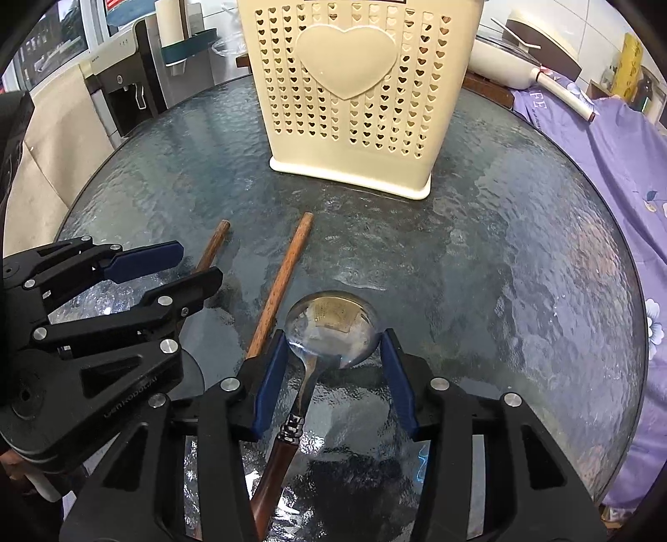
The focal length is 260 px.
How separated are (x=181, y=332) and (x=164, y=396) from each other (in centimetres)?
7.8

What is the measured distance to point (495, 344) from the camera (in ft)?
0.414

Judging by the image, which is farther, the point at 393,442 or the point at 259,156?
the point at 259,156

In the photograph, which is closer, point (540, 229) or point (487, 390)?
point (487, 390)

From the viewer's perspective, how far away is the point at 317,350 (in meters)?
0.110

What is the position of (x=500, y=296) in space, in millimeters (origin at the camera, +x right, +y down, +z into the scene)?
(110, 18, 142)

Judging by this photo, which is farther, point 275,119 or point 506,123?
point 506,123

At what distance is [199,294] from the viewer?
11.6 centimetres

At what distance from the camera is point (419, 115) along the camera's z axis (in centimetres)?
12.7

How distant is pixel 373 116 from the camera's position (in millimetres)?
138

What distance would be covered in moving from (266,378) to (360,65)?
0.158 metres

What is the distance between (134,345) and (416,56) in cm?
18.0

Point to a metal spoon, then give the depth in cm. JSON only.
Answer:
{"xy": [334, 325], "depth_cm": 11.4}

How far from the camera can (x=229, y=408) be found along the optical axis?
6.5 centimetres

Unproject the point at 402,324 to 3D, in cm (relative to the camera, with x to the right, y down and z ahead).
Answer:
(3.8, 3.0, 13.5)

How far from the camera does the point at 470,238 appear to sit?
166 mm

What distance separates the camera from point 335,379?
12.0 cm

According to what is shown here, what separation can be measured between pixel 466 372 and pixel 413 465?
0.189 ft
